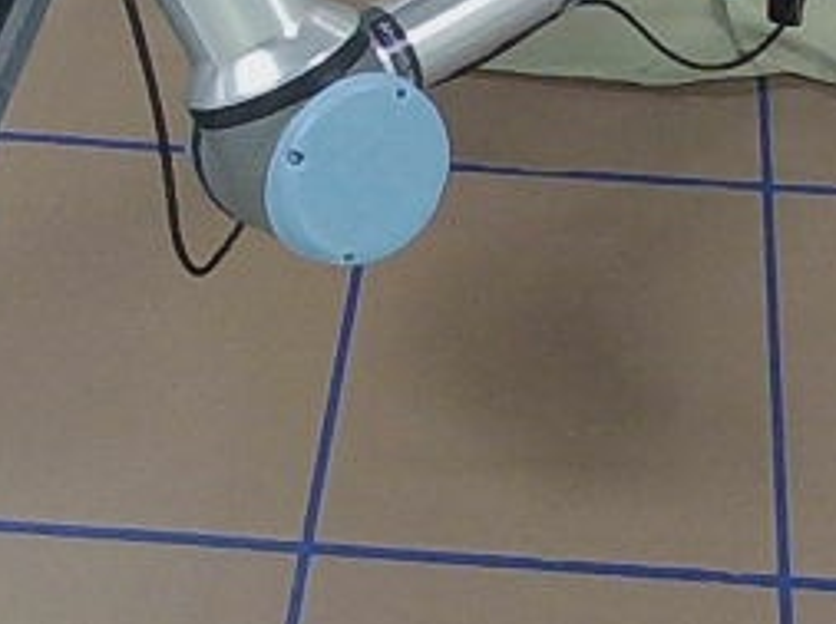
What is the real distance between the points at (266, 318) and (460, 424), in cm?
21.7
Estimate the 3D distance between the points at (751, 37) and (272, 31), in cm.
75.3
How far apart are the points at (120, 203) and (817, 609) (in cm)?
76.1
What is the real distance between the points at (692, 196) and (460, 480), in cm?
37.2
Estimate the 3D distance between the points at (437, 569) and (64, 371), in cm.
39.4
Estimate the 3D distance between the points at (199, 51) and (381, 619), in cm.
51.8
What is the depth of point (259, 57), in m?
0.683
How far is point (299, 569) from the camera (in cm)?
100.6
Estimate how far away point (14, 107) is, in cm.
128.0
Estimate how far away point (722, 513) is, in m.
1.036
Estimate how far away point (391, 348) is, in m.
1.126
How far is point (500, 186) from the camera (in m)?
1.229
